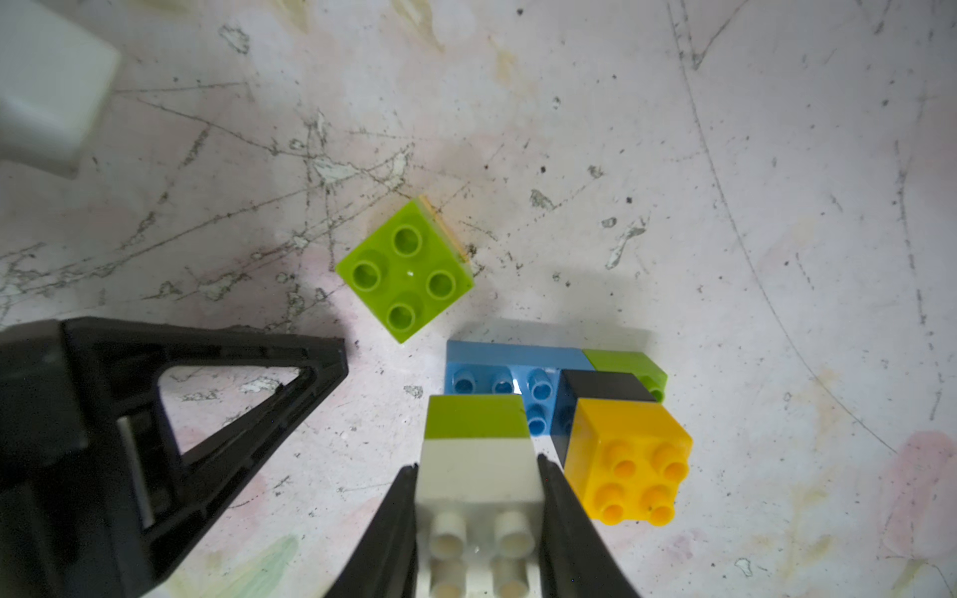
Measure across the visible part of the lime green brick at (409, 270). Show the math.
True size: about 3.1 cm
Edge pixels: (377, 231), (443, 310)
Size in the image = sqrt((443 - 377)^2 + (310 - 231)^2) = 103 px
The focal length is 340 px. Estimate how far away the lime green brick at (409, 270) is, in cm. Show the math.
Depth = focal length * true size / size in the image = 340 * 3.1 / 103 = 10.2 cm
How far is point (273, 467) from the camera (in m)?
0.167
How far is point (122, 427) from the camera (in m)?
0.081
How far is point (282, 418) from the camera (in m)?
0.122
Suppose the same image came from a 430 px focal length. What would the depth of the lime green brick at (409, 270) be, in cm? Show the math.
Depth = focal length * true size / size in the image = 430 * 3.1 / 103 = 12.9 cm
